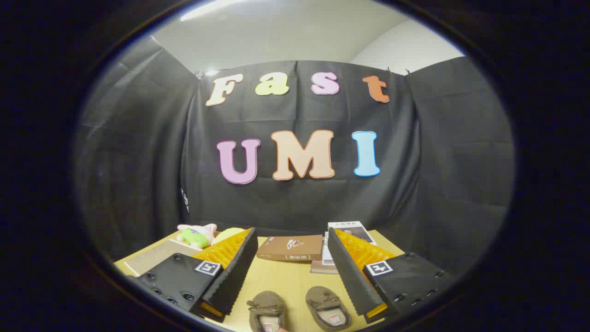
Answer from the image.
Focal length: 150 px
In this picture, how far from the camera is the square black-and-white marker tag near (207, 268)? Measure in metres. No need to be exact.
0.06m

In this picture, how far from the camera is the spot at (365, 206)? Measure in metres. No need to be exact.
0.85m

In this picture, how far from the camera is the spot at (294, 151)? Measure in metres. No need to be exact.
0.86m

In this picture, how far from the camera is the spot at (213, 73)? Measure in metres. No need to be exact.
0.84m

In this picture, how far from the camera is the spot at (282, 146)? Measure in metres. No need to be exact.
0.86m

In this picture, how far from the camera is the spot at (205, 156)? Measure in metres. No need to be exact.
0.87m

